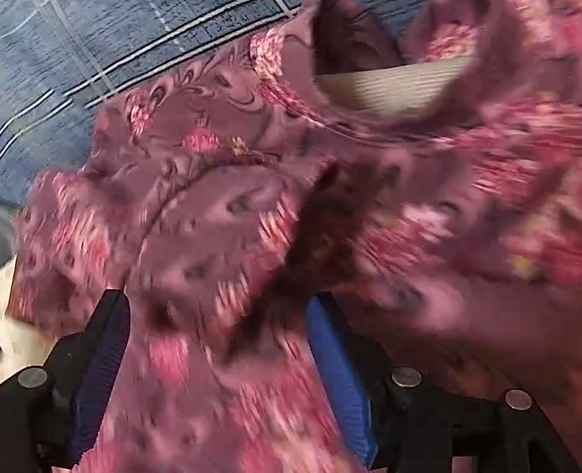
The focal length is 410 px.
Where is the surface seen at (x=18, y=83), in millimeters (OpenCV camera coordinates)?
(-232, -130, 274)

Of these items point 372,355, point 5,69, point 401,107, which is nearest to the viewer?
point 372,355

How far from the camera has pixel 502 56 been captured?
0.434 feet

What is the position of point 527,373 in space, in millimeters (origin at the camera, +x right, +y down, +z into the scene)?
(76, 44, 108)

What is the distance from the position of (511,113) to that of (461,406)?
4.02 inches

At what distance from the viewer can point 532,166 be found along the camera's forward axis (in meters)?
0.121

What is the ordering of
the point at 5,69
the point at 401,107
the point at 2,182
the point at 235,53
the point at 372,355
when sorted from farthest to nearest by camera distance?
the point at 2,182, the point at 5,69, the point at 235,53, the point at 401,107, the point at 372,355

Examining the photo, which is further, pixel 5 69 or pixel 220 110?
pixel 5 69

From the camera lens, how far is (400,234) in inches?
5.70

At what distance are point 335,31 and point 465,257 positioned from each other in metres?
0.109

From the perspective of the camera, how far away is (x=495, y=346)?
4.51 inches

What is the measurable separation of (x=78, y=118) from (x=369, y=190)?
25.6 centimetres

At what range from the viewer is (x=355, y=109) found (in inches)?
6.16

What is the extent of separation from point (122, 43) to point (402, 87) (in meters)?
0.190

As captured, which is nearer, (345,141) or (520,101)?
(520,101)

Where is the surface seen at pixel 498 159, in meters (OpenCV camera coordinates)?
(0.074, -0.024, 0.128)

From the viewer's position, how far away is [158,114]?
21.8 cm

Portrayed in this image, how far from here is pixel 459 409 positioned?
0.255 ft

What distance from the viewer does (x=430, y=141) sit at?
142mm

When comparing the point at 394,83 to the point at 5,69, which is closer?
the point at 394,83

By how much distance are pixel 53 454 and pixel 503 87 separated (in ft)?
0.570

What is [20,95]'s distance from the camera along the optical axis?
28.3 centimetres

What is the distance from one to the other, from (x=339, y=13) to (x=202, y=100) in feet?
0.275
